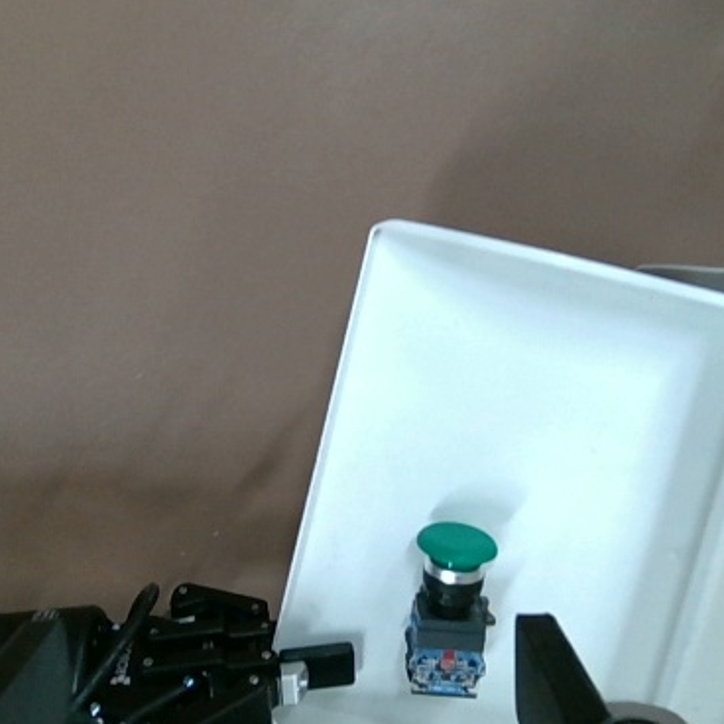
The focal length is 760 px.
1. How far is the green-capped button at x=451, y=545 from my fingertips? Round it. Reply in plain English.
The straight-line distance between the gripper tips and the green-capped button at x=451, y=545 is 21 cm.
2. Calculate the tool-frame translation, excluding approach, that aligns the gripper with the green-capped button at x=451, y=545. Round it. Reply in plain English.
To center the green-capped button at x=451, y=545 on the tool axis, the gripper moves 7 cm right and 5 cm down.
